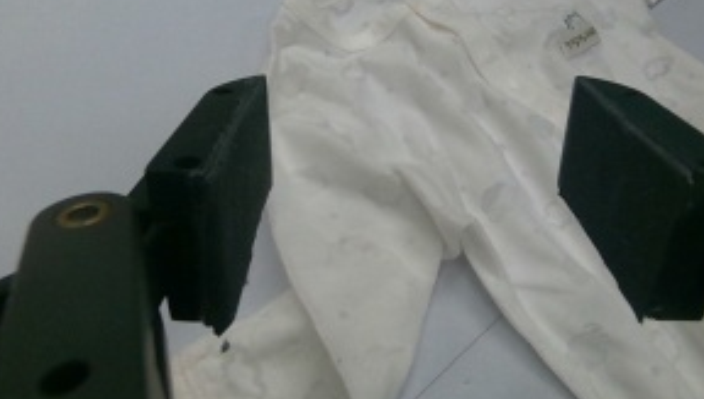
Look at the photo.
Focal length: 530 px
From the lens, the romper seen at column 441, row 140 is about 244 millimeters away.
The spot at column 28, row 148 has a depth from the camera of 223 millimeters.
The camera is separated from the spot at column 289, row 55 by 265 millimeters.
